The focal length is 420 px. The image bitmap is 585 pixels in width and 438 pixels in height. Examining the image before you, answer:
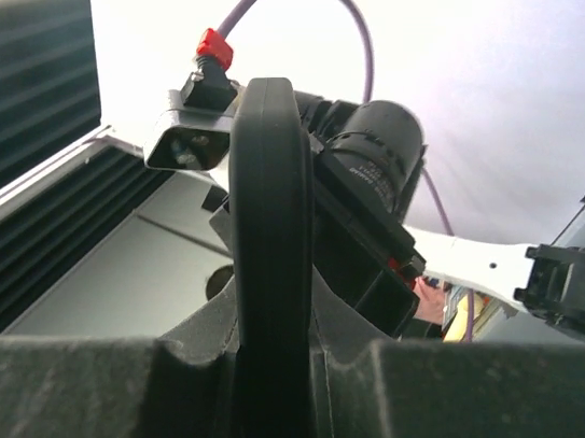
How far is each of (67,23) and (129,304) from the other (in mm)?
1894

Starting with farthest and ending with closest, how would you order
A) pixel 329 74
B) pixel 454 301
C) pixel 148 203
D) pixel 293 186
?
pixel 148 203, pixel 454 301, pixel 329 74, pixel 293 186

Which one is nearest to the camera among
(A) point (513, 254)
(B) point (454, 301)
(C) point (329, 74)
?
(A) point (513, 254)

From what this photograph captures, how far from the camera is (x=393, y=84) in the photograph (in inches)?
26.74

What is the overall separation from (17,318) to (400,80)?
3203 mm

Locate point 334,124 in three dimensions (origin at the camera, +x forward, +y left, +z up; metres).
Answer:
(0.291, -0.029, 0.065)

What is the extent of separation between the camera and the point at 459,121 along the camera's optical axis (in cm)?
67.8

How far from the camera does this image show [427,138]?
0.713 meters

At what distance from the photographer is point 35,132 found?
2.431 metres

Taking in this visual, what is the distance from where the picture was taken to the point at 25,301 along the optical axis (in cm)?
292.2

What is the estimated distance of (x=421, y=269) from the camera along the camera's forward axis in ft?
0.678

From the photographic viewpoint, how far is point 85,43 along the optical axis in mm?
2550

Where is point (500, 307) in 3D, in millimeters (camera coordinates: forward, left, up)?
(866, -423, -179)

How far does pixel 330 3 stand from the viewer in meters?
0.638

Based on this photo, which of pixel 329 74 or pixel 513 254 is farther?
pixel 329 74

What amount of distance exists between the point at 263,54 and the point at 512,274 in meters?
0.524

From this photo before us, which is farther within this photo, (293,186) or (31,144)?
(31,144)

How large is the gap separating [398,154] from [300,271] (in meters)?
0.200

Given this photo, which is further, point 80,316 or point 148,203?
point 148,203

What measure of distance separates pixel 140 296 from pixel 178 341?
3295mm

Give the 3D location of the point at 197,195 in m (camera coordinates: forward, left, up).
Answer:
(3.863, 0.872, 0.219)

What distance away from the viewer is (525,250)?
446 millimetres

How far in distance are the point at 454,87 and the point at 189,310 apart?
276.7 centimetres
